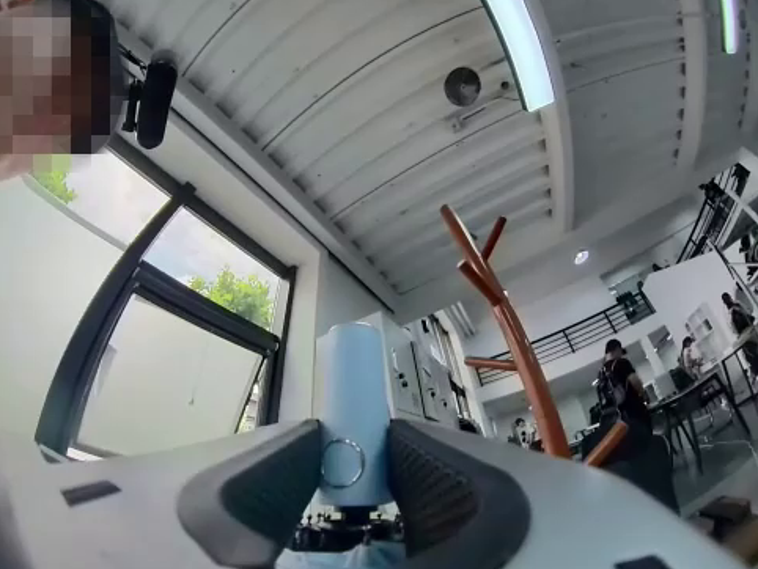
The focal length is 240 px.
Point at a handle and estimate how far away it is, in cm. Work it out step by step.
Pixel: (354, 406)
Edge pixels: (320, 414), (389, 414)
Size in the image = 389 − 320 = 69 px
Actual size ≈ 3.3 cm
Distance = focal length × actual size / size in the image = 240 × 3.3 / 69 = 11.5 cm
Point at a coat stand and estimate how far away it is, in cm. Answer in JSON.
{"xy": [515, 335], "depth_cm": 31.8}
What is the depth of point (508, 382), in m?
5.665
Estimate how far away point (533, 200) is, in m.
1.729
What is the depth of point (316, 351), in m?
1.245
